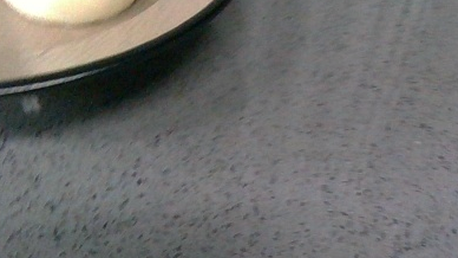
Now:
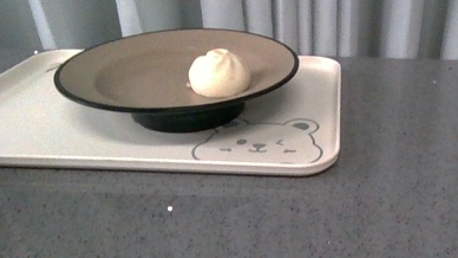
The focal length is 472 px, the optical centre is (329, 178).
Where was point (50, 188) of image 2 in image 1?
out of view
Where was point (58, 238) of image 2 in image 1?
out of view
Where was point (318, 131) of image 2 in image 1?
out of view
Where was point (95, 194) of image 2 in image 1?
out of view
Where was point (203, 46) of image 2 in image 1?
out of view
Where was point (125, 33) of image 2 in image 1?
out of view
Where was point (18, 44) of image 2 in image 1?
out of view
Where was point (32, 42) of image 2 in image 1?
out of view
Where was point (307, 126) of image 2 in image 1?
out of view
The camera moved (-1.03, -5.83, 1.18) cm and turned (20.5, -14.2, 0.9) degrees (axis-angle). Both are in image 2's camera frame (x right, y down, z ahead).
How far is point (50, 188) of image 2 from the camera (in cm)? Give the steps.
Same point in image 1: out of view, so can't triangulate
Depth by eye ≈ 36.3 cm
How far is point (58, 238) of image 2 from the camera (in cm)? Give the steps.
Same point in image 1: out of view, so can't triangulate
Depth by eye ≈ 31.2 cm
